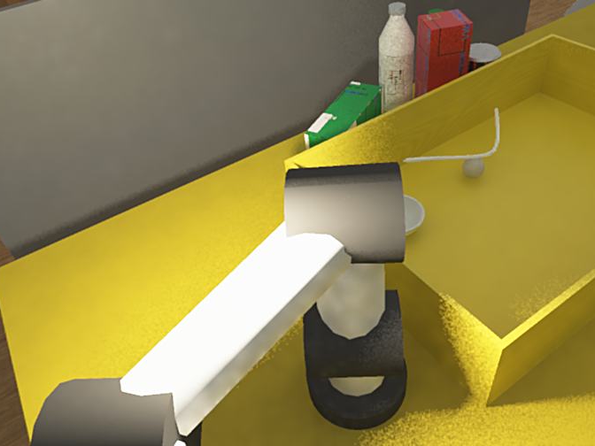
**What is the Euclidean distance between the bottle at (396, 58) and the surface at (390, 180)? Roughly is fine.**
about 61 cm

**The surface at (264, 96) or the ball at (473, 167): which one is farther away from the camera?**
the surface at (264, 96)

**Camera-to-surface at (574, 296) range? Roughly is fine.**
about 52 cm

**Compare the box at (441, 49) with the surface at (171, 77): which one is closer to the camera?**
the box at (441, 49)

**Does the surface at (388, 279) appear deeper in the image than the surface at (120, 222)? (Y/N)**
N

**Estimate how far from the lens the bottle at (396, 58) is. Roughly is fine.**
about 94 cm

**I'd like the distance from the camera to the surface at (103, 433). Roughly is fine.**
about 36 cm

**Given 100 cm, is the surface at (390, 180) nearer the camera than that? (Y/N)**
Y

